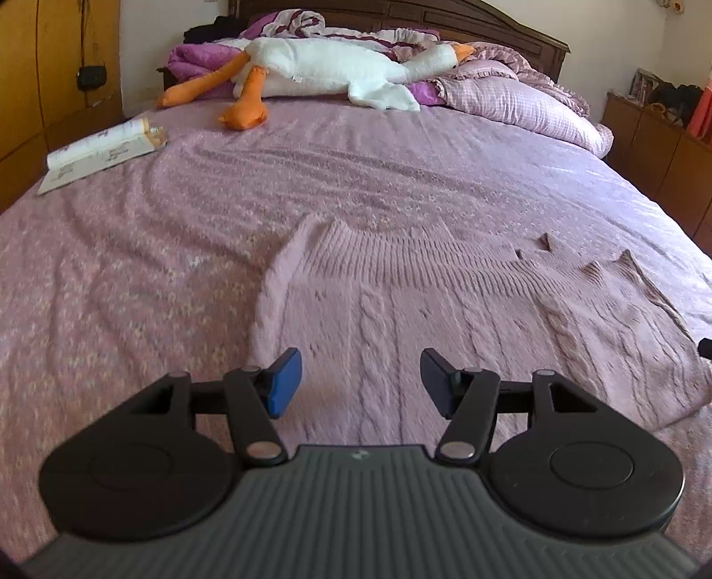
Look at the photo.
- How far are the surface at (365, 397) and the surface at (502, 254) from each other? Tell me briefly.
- Straight line: 0.229 meters.
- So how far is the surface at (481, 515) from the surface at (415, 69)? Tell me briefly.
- Roughly 1.254 meters.
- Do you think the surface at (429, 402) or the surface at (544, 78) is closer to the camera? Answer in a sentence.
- The surface at (429, 402) is closer to the camera.
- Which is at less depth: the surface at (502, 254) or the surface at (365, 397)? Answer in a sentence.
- The surface at (365, 397) is closest.
